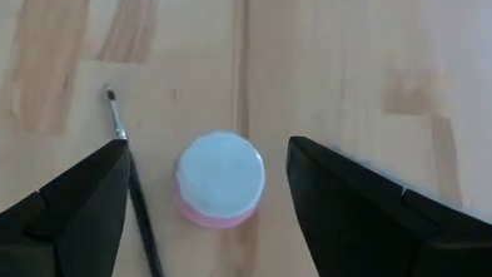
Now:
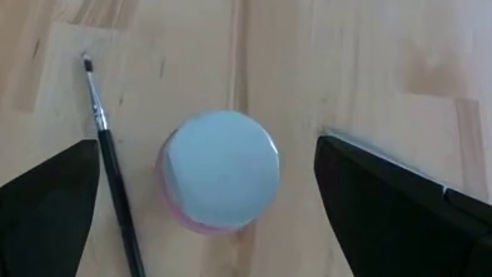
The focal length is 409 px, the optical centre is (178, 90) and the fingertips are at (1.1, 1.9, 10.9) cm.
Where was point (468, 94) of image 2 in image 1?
[442, 113]
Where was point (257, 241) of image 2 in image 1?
[259, 242]
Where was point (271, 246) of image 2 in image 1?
[270, 246]
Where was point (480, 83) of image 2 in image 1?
[451, 103]
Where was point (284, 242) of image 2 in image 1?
[282, 243]
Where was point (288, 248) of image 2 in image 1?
[286, 249]
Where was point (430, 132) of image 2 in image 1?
[408, 147]
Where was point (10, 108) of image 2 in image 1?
[45, 133]
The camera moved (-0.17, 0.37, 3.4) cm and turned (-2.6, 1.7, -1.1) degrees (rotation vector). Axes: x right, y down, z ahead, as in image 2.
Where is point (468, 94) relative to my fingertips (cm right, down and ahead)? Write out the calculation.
Match in image 1: (442, 113)
Lens distortion: small
Corrected for the turn = (442, 113) rotated by (2.6, -1.7, 1.1) degrees = (424, 99)
Shift in x = 424 − 468 = -44 px
Pixels from centre = 424 − 178 = 246 px
Depth = (focal length × move right − pixels from centre × move ahead) ÷ shift = (409 × (-0.17) − 246 × 3.4) ÷ (-44) = (-69.53 − 836.4) ÷ (-44) = -905.93 ÷ (-44) = 20.6 cm
Right of the camera ≈ 14.8 cm
Down from the camera ≈ 0.2 cm
From the fingertips = (right, down, depth) − fingertips = (14.8, 0.2, 20.6) − (1.1, 1.9, 10.9) = (13.7, -1.7, 9.7) cm
If I closed now, would that point be between the fingertips? no
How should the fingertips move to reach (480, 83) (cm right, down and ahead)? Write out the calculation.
Match in image 1: (451, 103)
Lens distortion: small
Corrected for the turn = (451, 103) rotated by (2.6, -1.7, 1.1) degrees = (433, 89)
Shift in x = 433 − 480 = -47 px
Pixels from centre = 433 − 178 = 255 px
Depth = (focal length × move right − pixels from centre × move ahead) ÷ shift = (409 × (-0.17) − 255 × 3.4) ÷ (-47) = (-69.53 − 867) ÷ (-47) = -936.53 ÷ (-47) = 19.9 cm
Right of the camera ≈ 14.9 cm
Down from the camera ≈ -0.3 cm
From the fingertips = (right, down, depth) − fingertips = (14.9, -0.3, 19.9) − (1.1, 1.9, 10.9) = (13.8, -2.2, 9.0) cm
If I closed now, would that point be between the fingertips? no
